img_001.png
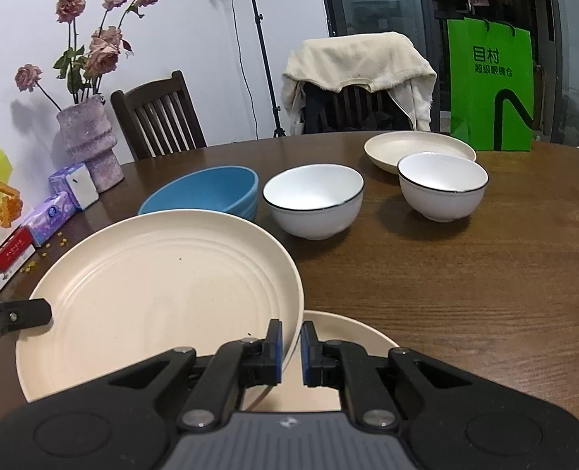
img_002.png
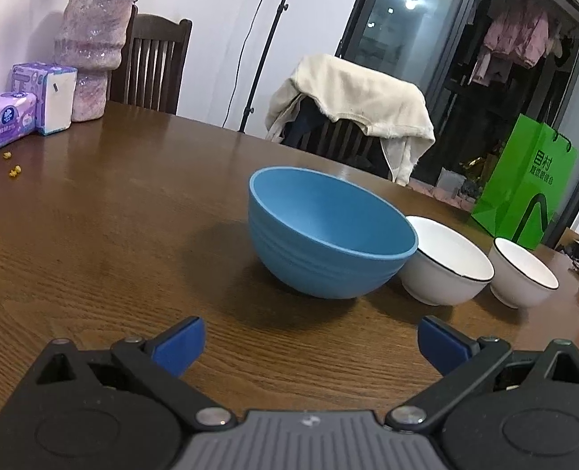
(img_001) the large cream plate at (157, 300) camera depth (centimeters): 19.6
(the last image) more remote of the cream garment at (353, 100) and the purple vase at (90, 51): cream garment
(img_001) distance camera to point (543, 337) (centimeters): 19.1
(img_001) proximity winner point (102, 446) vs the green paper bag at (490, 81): point (102, 446)
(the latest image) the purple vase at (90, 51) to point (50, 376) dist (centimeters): 55.4
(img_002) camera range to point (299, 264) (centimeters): 23.2
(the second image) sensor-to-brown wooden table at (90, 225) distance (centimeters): 27.0
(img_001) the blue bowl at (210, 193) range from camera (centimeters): 41.3
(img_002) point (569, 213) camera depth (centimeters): 209.4
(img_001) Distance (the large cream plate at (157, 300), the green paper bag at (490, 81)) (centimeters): 64.8
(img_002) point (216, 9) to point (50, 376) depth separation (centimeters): 113.7
